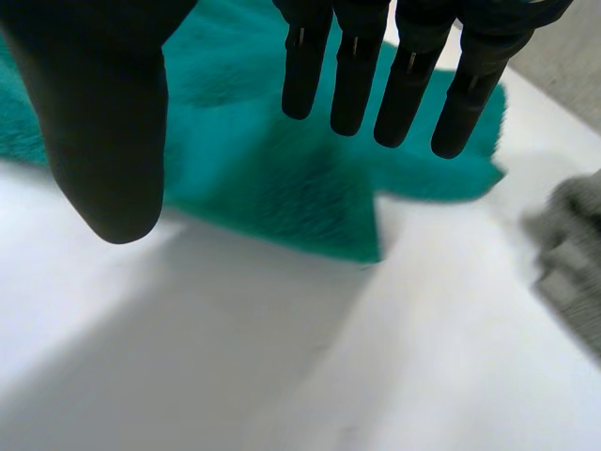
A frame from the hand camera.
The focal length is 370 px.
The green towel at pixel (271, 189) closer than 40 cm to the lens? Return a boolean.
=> True
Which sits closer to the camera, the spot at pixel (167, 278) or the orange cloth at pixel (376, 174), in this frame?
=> No orange cloth in view, so I can't say.
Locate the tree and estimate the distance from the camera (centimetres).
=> I can't spot any tree.
